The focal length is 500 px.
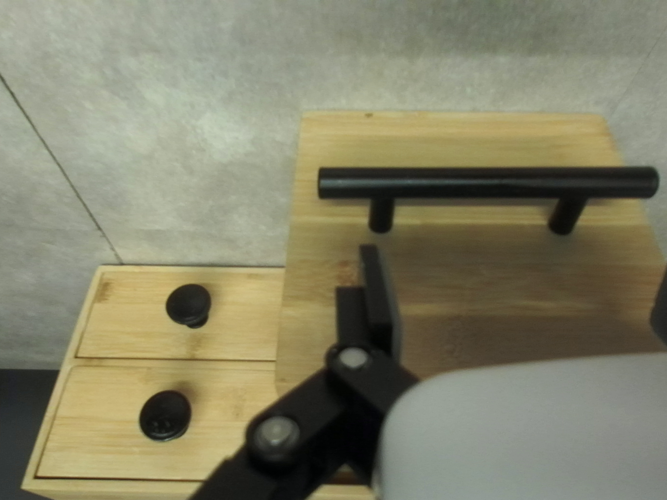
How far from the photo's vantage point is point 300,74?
0.250 m

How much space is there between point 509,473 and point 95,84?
0.264 meters

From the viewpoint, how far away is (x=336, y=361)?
10.5cm

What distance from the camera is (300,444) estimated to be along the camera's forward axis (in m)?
0.093

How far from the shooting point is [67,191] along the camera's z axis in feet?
1.067

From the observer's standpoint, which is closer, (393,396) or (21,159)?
(393,396)

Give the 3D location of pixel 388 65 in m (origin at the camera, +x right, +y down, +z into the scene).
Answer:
(0.027, -0.090, 0.244)

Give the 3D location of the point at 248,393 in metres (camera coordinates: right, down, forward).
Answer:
(-0.057, 0.097, 0.337)

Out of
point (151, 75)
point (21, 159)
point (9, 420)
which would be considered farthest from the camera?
point (9, 420)

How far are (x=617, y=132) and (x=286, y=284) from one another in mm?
200

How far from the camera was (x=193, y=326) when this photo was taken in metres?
0.358

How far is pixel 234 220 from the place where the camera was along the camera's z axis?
0.343 metres

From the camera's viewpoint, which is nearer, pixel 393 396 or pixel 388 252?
pixel 393 396

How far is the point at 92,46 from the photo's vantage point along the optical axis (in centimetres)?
23.7

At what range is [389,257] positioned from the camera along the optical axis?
0.225m

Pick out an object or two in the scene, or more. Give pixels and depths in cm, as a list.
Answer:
- black bar handle [487,182]: 20.4 cm

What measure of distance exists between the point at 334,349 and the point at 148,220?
0.274m

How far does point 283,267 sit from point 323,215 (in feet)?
0.523
